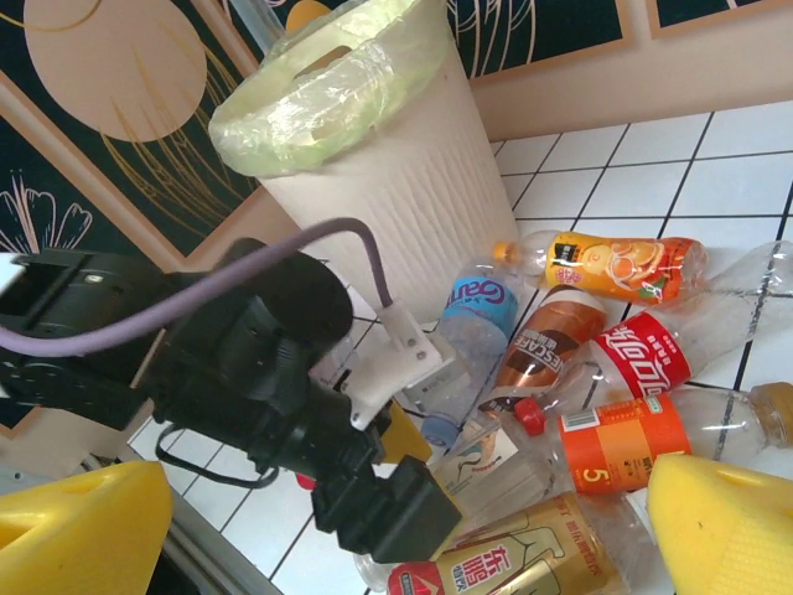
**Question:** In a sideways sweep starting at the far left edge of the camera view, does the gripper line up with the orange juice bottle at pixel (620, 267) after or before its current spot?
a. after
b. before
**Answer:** a

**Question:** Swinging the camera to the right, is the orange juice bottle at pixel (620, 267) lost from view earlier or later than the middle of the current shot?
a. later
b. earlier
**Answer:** a

